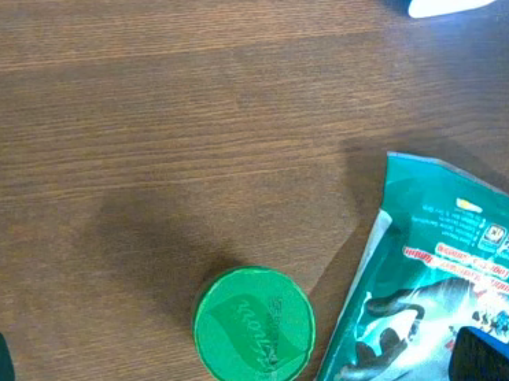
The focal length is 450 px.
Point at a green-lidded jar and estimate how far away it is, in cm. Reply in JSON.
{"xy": [253, 313], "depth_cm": 24.3}
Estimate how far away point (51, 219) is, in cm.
31.7
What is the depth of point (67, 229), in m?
0.32
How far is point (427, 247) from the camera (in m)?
0.31
